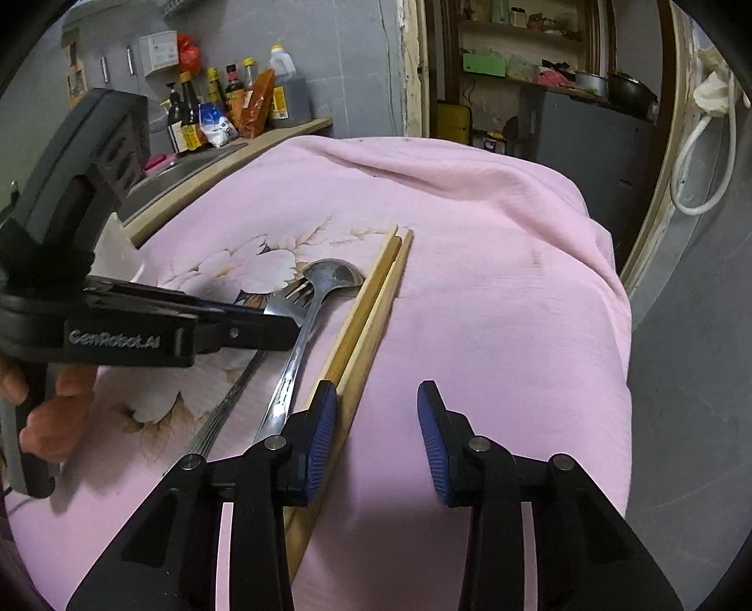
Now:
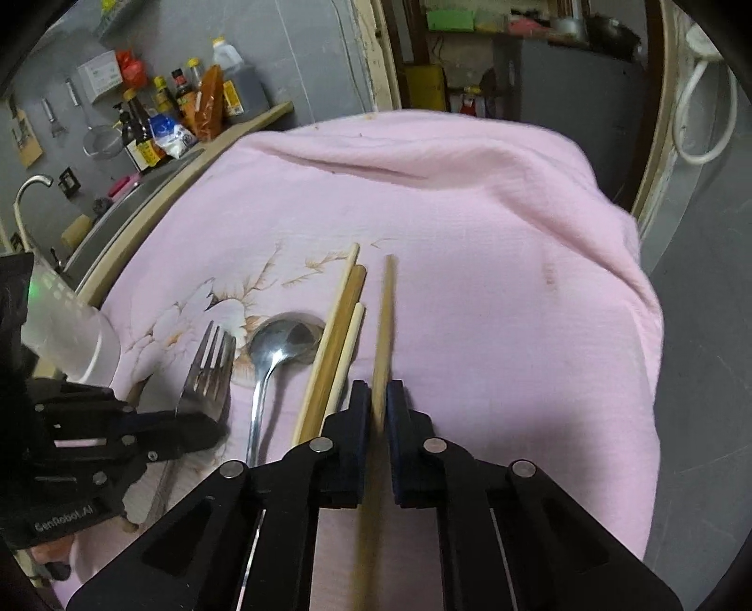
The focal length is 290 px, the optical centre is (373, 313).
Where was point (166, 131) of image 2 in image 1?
[211, 120]
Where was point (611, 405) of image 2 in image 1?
[583, 344]
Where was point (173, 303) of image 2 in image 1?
[222, 249]
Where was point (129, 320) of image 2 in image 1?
[170, 260]
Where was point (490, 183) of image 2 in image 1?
[498, 198]
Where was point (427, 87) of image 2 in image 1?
[454, 126]
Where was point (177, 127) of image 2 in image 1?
[223, 119]
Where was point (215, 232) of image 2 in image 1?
[267, 204]
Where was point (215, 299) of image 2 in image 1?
[267, 248]
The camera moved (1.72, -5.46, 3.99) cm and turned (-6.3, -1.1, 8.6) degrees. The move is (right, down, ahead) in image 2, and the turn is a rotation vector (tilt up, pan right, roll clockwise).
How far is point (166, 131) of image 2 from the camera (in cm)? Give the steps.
Match in image 1: (211, 120)
Lens distortion: too large to triangulate
Estimated depth ≈ 48.5 cm
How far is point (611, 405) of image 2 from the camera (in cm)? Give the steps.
Match in image 1: (583, 344)
Lens distortion: too large to triangulate
Estimated depth ≈ 8.9 cm
